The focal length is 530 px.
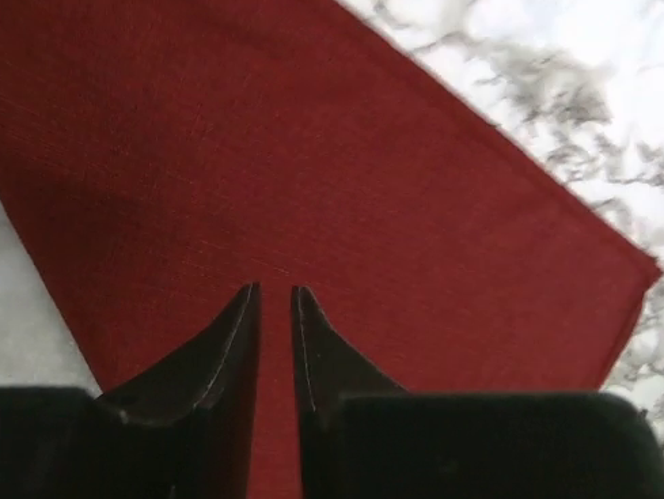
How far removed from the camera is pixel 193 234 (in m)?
0.182

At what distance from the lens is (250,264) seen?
199 millimetres

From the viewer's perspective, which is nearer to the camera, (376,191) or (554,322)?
(376,191)

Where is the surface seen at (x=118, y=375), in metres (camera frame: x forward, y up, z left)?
(0.184, -0.044, 0.075)

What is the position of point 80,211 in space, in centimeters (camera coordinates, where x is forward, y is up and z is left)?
(15.8, 1.2, 7.7)

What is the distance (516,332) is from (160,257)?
219 mm

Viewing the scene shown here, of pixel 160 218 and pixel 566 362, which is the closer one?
pixel 160 218

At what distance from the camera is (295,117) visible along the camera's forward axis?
0.190m

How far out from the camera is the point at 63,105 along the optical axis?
0.146m

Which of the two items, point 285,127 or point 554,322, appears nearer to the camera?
point 285,127

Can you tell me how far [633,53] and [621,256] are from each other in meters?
0.128

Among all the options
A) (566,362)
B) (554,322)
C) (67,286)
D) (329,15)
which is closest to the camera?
(67,286)

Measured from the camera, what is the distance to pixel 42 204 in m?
0.151

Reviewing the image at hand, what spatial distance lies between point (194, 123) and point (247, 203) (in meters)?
0.035

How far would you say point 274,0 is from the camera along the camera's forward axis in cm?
17.1

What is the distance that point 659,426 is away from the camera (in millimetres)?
496

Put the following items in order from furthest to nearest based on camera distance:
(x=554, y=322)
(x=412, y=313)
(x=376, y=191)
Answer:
(x=554, y=322), (x=412, y=313), (x=376, y=191)

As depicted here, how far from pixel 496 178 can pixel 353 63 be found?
4.05 inches

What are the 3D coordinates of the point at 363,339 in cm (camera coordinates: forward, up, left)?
(24.6, -4.1, -1.4)

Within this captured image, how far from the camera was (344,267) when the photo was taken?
22.6 cm

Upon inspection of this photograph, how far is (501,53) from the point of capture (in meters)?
0.238

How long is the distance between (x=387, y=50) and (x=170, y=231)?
0.107 metres

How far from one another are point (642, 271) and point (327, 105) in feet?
0.939
